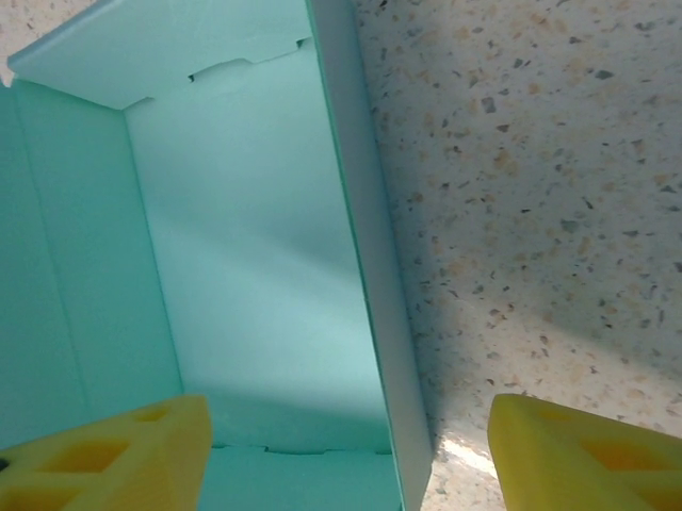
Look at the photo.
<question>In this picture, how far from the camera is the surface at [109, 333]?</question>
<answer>approximately 14.9 cm</answer>
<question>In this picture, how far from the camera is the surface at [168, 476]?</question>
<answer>approximately 7.4 cm</answer>
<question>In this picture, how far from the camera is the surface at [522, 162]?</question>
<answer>approximately 11.6 cm</answer>
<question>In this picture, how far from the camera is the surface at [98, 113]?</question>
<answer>approximately 15.5 cm</answer>
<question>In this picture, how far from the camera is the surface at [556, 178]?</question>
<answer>approximately 11.3 cm</answer>
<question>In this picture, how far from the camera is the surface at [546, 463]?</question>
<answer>approximately 6.8 cm</answer>
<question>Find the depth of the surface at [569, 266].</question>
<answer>approximately 11.4 cm</answer>
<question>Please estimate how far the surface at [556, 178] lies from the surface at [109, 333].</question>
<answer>approximately 15.4 cm</answer>
